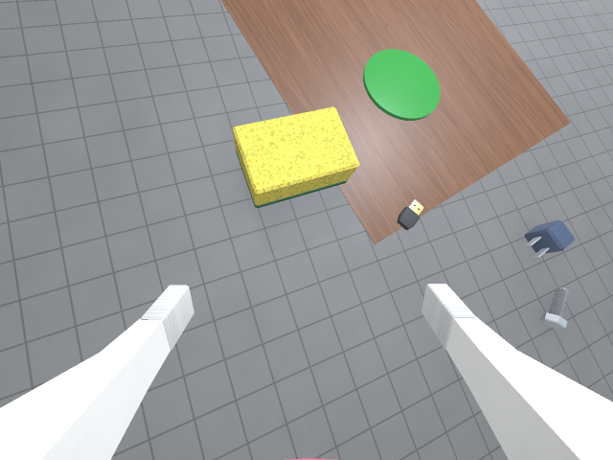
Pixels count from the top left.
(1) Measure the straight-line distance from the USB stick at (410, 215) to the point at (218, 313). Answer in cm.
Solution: 18.8 centimeters
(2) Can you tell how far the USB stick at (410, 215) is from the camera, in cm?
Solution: 24.4 centimeters
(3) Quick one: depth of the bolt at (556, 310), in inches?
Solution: 9.6 inches
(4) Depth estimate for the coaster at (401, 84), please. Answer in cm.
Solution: 28.6 centimeters
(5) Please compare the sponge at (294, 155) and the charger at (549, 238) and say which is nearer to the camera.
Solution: The sponge
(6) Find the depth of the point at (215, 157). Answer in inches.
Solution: 9.1 inches
